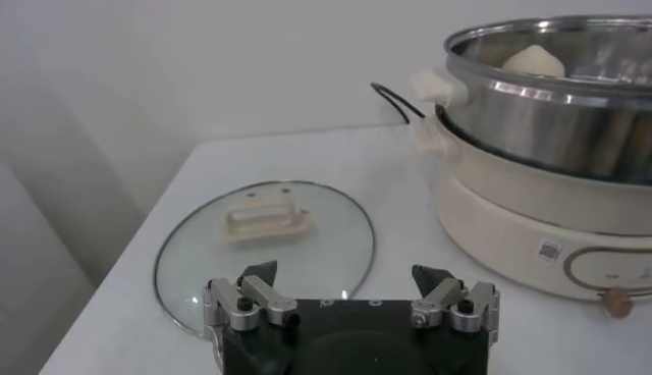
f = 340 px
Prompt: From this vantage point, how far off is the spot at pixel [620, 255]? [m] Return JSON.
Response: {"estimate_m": 0.292}

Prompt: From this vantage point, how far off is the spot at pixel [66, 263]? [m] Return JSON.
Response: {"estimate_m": 0.739}

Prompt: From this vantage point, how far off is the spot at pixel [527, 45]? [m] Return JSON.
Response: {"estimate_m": 0.438}

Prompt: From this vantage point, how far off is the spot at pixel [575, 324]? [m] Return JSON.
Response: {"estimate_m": 0.318}

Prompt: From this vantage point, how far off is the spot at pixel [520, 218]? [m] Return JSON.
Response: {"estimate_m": 0.320}

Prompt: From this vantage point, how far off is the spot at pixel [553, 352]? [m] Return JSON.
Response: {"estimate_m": 0.299}

